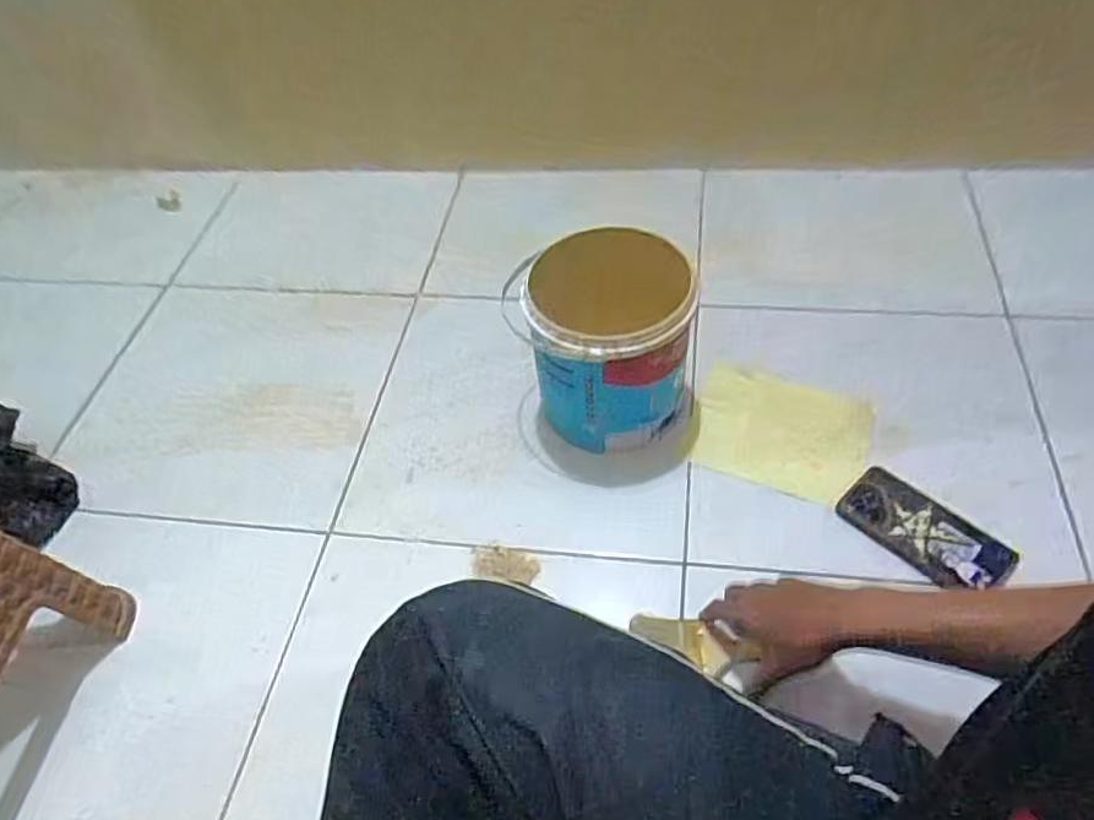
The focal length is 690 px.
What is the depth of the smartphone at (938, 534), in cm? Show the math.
Edges: (848, 487), (1002, 584)
Actual size across the line of sight ~ 19.6 cm
Size in pixels = sqrt((1002 - 848)**2 + (584 - 487)**2) = 182 px
Distance from the camera = focal length * actual size / size in pixels = 690 * 19.6 / 182 = 74.3 cm
